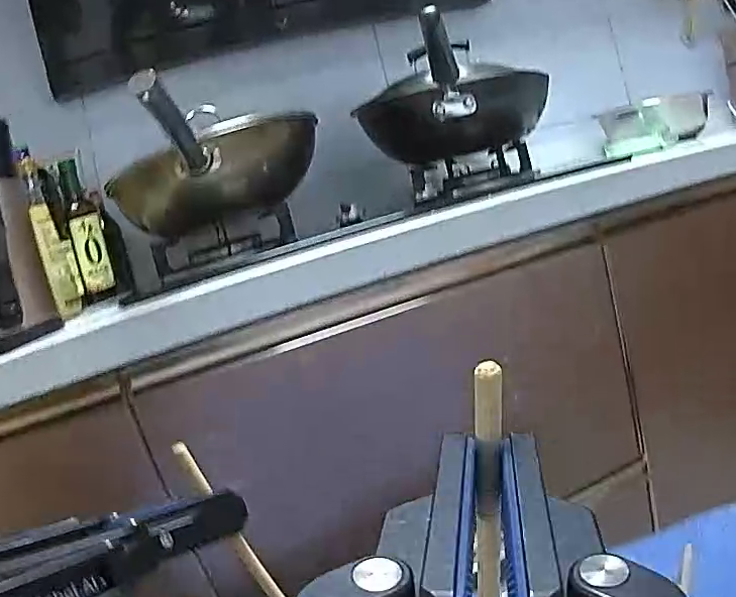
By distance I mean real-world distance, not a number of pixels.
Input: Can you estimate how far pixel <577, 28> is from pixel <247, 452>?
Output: 121.2 cm
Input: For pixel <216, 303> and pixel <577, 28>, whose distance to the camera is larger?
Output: pixel <577, 28>
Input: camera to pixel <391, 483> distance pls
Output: 67.3 cm
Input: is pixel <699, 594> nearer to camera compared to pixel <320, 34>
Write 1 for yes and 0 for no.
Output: 1
